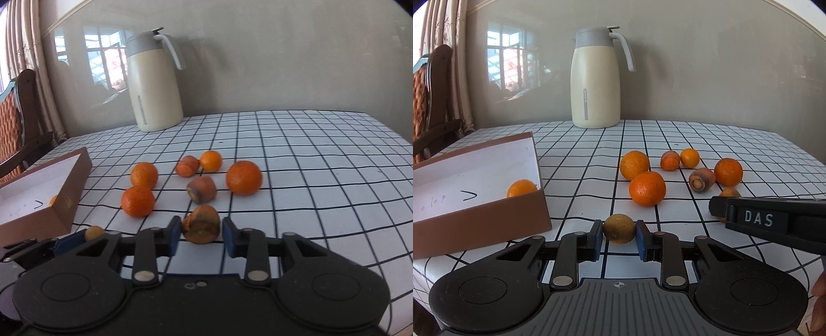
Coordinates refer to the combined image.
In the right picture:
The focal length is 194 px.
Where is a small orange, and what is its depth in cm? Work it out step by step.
Position in the image: (689, 157)
Opposite edges: (689, 147), (689, 168)
Size in pixels = 168 - 147 = 21 px
True size ≈ 3.2 cm
Depth = focal length * true size / size in pixels = 194 * 3.2 / 21 = 29.6 cm
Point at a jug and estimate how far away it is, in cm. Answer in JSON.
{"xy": [596, 80], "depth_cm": 42.6}
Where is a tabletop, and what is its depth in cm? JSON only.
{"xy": [581, 166], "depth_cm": 29.9}
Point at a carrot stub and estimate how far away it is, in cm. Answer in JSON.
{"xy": [701, 179], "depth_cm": 21.6}
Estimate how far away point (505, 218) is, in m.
0.147
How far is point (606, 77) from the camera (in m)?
0.431
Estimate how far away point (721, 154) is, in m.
0.340
